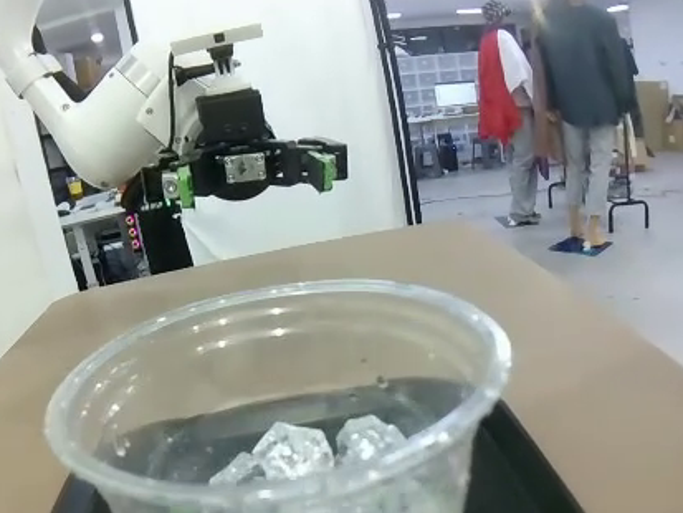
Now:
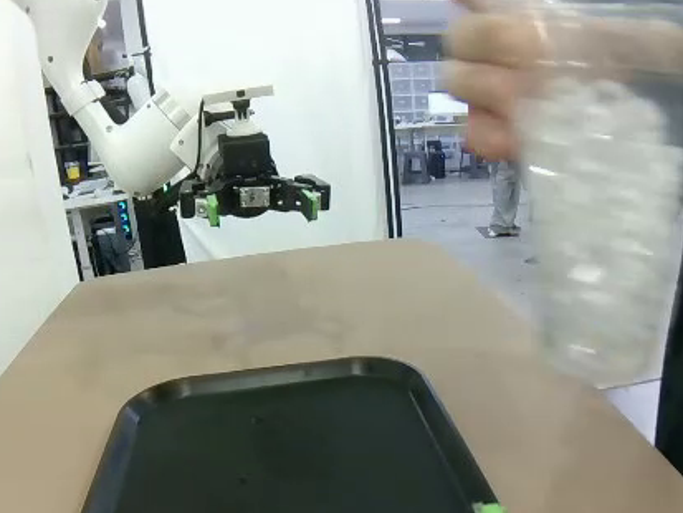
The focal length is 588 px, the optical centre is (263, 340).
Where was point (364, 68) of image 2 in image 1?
[369, 51]
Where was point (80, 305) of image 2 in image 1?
[54, 325]
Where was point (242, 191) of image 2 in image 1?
[227, 161]
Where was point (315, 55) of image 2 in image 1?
[315, 42]
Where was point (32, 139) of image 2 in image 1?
[18, 150]
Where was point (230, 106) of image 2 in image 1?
[207, 57]
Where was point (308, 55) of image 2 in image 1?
[308, 42]
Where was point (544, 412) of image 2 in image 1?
[676, 440]
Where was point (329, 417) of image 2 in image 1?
hidden
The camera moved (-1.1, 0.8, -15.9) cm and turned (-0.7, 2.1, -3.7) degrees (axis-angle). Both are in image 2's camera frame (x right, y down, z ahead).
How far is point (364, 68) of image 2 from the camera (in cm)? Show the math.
Match in image 1: (369, 51)
Lens distortion: too large to triangulate
Depth ≈ 220.1 cm
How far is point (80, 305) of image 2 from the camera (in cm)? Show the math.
Match in image 1: (54, 325)
Lens distortion: too large to triangulate
Depth ≈ 82.2 cm
